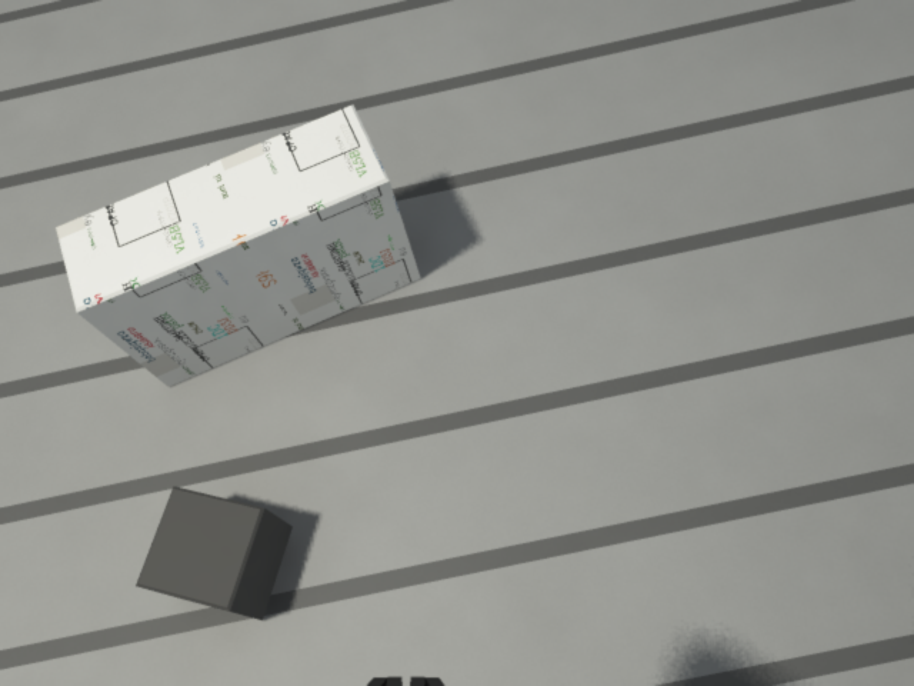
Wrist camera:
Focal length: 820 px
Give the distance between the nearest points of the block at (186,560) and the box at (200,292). 4 cm
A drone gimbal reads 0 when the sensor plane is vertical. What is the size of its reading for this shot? 66 deg
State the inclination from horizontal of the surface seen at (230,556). 0 deg
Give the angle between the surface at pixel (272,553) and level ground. 90 deg
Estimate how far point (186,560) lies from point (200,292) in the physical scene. 7 cm
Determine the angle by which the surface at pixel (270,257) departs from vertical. 0 deg
